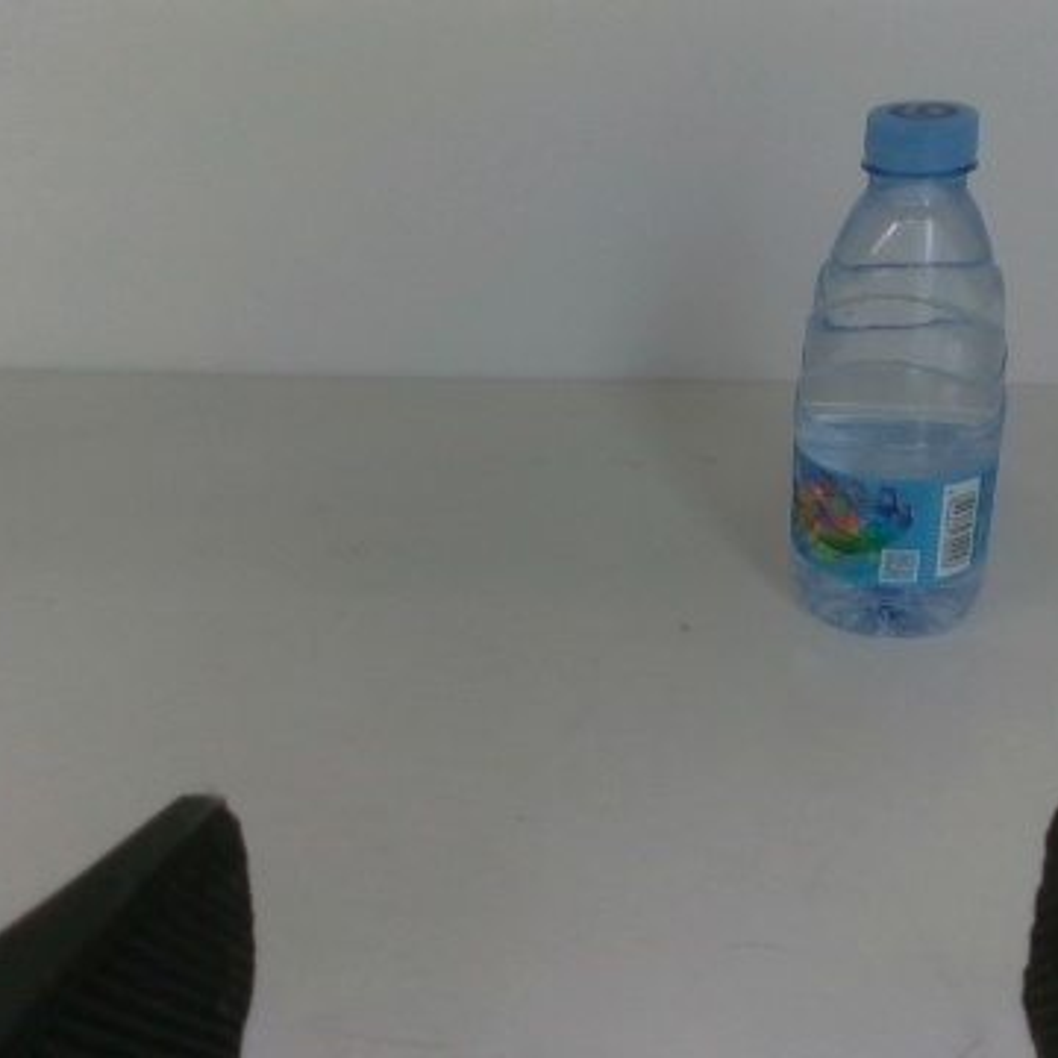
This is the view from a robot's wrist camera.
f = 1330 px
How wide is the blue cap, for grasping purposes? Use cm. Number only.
3.0
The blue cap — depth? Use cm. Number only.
37.4
